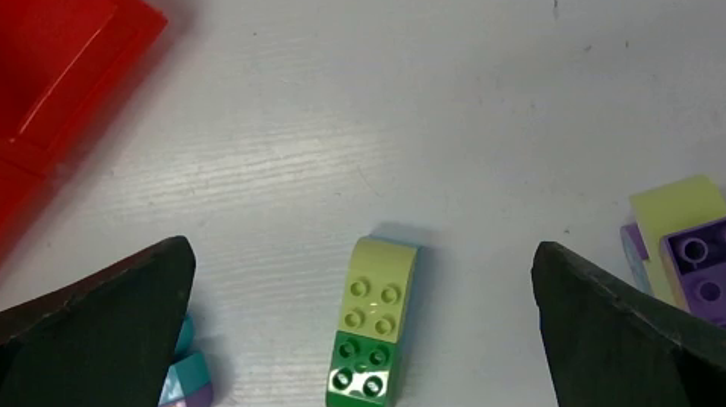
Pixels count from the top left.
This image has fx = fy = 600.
L/R offset to the yellow-green brick at (380, 266) from the tips in mm? Digits only. Use signs: + is right.
Answer: 4
Forward distance along the gripper's axis, fingertips to the red tray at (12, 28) in mm? Digits only.
Answer: 240
How much farther forward along the approach axis is the green brick at (360, 389) than the fingertips in mm? Digits only.
Answer: 31
How far am I from the yellow lego at (691, 202), measured at the fingertips in mm? Digits only.
Answer: 168
How much does the wrist need to advance for the fingertips to be even with the yellow-green brick at (380, 266) in mm? Digits only.
Answer: 80
